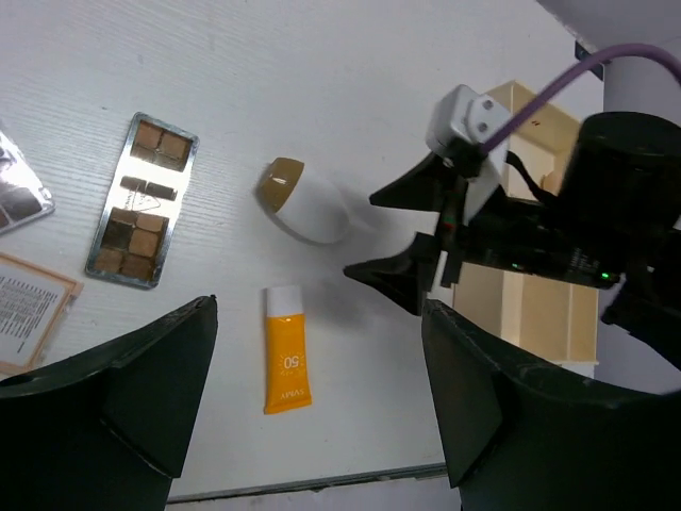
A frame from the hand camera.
Of the brown eyeshadow palette at pixel column 142, row 198 and point column 343, row 221, which has the smaller depth?
The brown eyeshadow palette at pixel column 142, row 198.
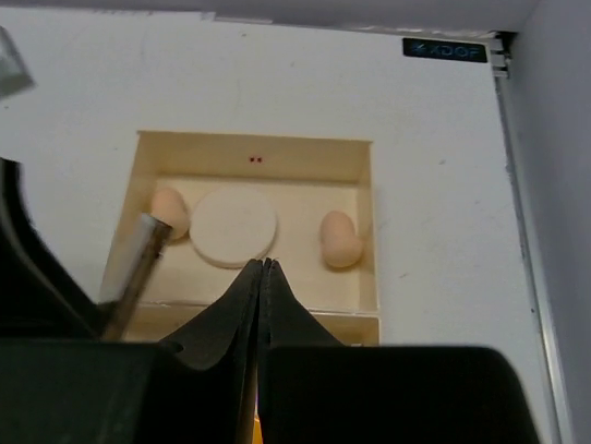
Of point column 58, row 2 and the round cream puff at pixel column 238, row 226, which has the smaller depth?
The round cream puff at pixel column 238, row 226.
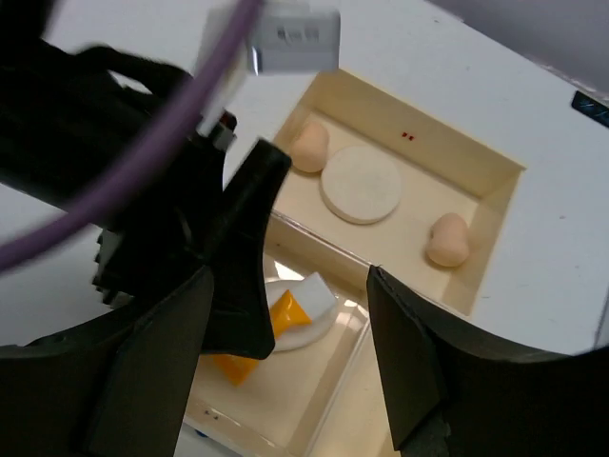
Of the round cream puff at pixel column 309, row 148 and point column 477, row 117, which has the smaller depth?
The round cream puff at pixel column 309, row 148.
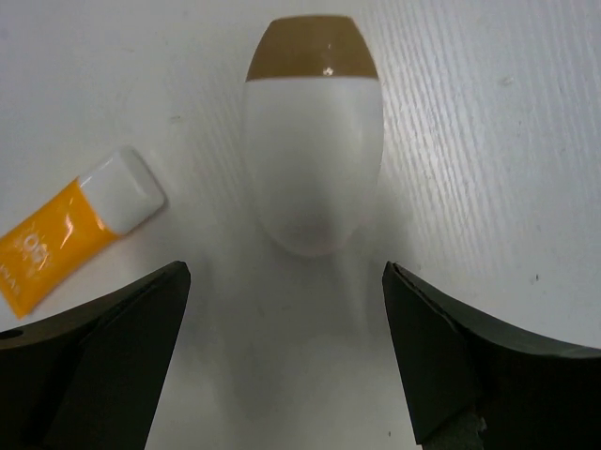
Of the white-and-brown teardrop sponge at pixel column 312, row 141 and the orange tube at pixel column 56, row 247, which has the smaller depth?
The white-and-brown teardrop sponge.
